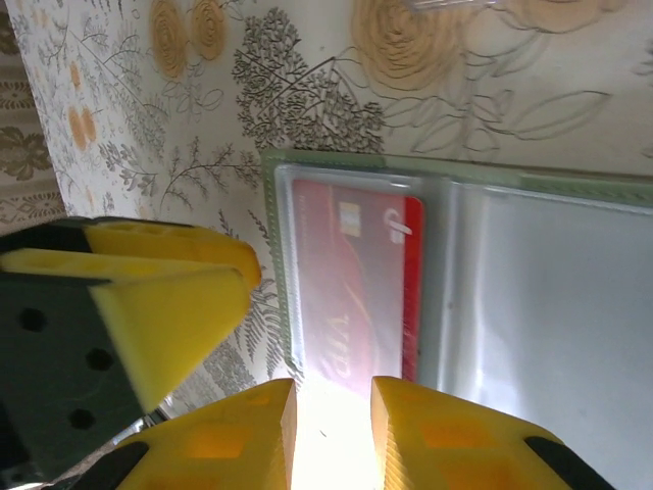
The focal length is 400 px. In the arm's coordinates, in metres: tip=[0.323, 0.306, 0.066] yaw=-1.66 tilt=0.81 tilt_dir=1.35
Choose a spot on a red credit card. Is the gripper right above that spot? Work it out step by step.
Red credit card: pixel (357, 276)
Going straight down, the gripper lands at: (431, 330)
Offset right in the image: about -0.028 m
Offset up in the image: about 0.011 m
Image right, in the arm's axes = (cos(yaw), sin(yaw)) = (cos(-1.66), sin(-1.66)) = (-0.089, -0.996)
Image up, in the arm's axes = (-sin(yaw), cos(yaw)) = (0.996, -0.089)
Move = offset right * image right + offset up * image up = -0.028 * (-0.089, -0.996) + 0.011 * (0.996, -0.089) = (0.013, 0.027) m
Target = tip + move = (0.323, 0.306) + (0.013, 0.027) = (0.336, 0.333) m
Distance to move = sqrt(0.013^2 + 0.027^2) = 0.030 m
Lined up (within 0.02 m)? 0.030 >= 0.02, so no
